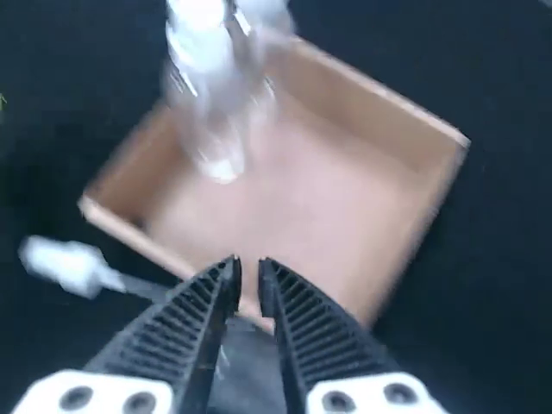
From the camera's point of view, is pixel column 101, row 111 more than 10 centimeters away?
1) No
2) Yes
2

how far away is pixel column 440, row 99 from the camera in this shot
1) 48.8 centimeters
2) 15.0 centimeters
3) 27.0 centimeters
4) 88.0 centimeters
3

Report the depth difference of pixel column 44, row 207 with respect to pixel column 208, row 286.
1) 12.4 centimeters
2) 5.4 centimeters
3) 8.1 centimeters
1

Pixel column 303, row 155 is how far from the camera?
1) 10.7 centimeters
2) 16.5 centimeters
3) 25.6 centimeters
3

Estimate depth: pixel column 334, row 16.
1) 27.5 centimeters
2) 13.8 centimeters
1

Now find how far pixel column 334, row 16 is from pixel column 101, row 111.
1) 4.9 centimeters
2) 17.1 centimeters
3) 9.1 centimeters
2

